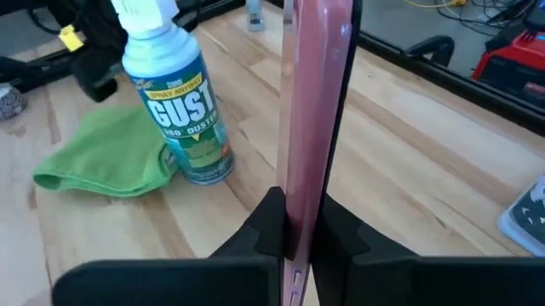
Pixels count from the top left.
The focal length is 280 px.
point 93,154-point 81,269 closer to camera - Point 81,269
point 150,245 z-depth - 29.3 cm
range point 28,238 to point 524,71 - 175.0 cm
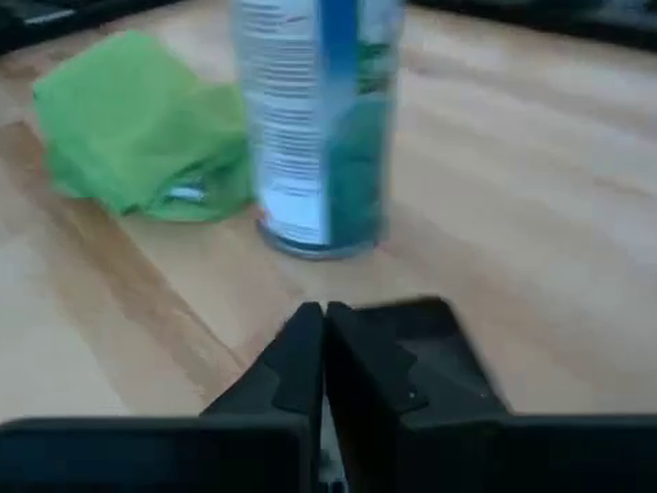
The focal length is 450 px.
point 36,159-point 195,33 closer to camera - Point 36,159
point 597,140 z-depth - 30.0 cm
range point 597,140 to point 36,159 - 38.9 cm
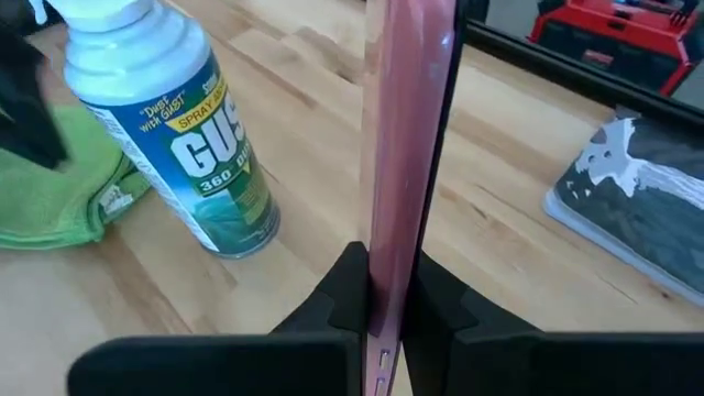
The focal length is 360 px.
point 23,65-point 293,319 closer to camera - Point 293,319
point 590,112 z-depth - 35.0 cm
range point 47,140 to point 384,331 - 22.7 cm
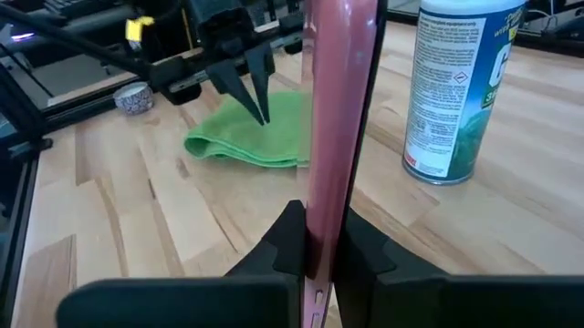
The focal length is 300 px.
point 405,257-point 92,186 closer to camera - Point 405,257
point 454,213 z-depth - 25.9 cm
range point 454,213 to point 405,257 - 22.8 cm
